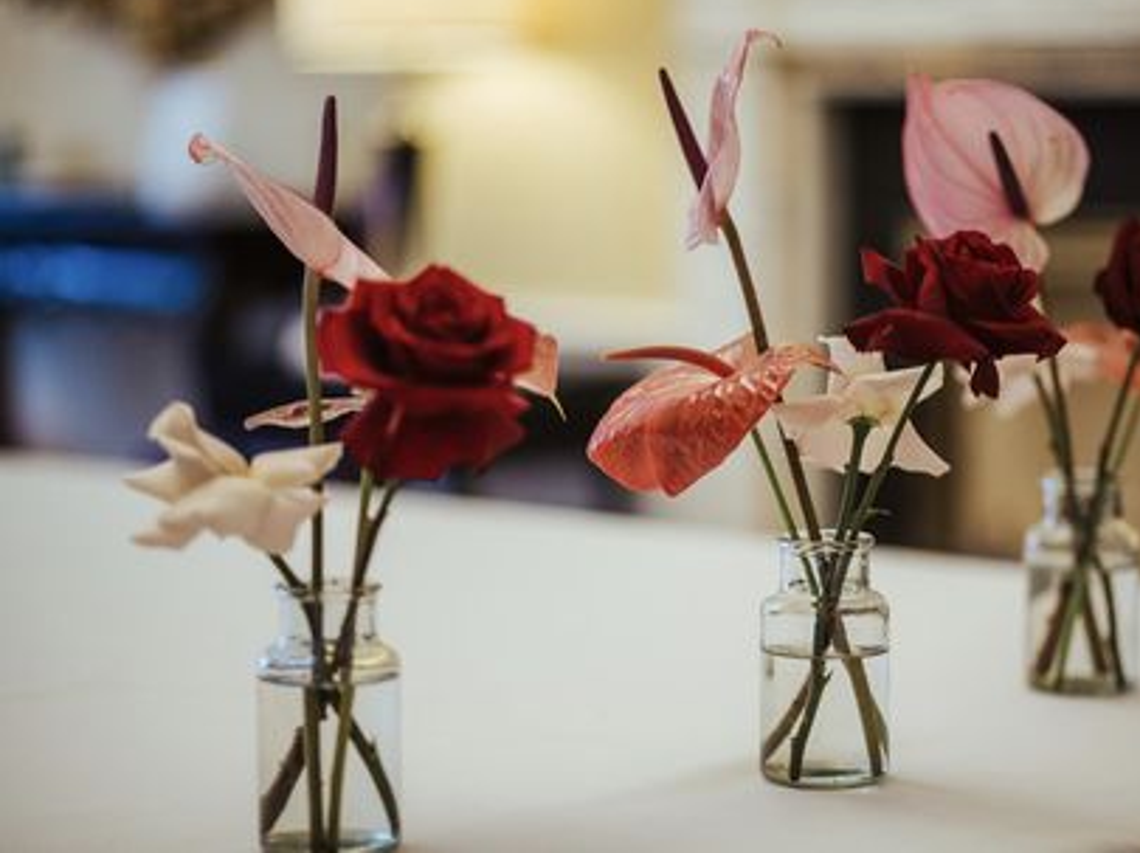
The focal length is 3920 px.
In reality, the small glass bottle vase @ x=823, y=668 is 0.05 metres wide.
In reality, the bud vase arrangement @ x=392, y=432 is 0.14 metres wide.
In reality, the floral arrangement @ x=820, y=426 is 0.17 metres wide.
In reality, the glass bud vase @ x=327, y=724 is 0.05 metres wide.
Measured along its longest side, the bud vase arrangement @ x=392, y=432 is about 0.28 metres.
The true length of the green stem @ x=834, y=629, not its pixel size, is 0.15 metres.
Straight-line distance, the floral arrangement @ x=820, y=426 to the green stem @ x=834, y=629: 0.08 metres.
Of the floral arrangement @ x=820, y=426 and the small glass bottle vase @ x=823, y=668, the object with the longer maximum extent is the floral arrangement.
